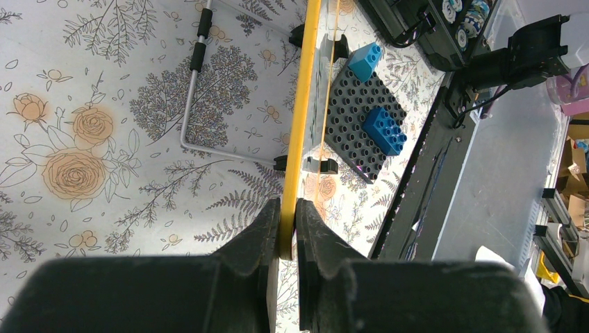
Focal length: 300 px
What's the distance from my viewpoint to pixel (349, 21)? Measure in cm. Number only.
39.4
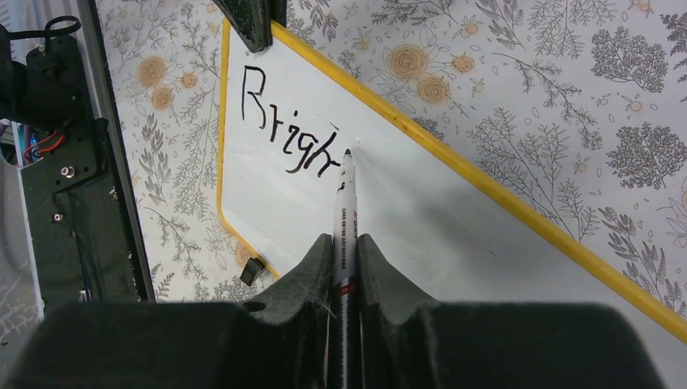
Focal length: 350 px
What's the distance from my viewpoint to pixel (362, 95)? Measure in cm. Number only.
17.2
